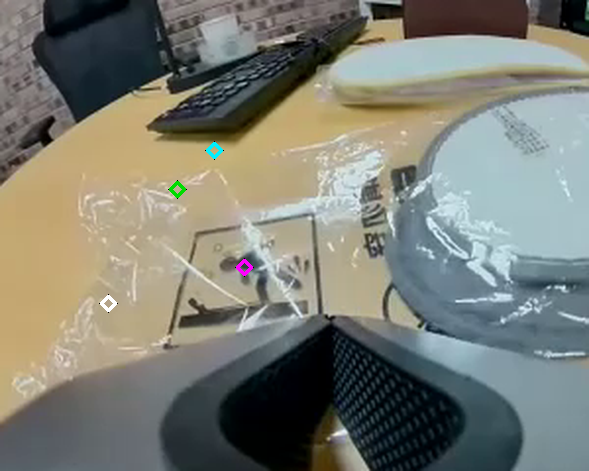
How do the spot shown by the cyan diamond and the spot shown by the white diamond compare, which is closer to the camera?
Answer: the spot shown by the white diamond
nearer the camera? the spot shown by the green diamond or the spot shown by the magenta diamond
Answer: the spot shown by the magenta diamond
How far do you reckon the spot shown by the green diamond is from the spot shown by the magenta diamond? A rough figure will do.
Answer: 111mm
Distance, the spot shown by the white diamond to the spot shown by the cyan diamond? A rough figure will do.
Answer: 156mm
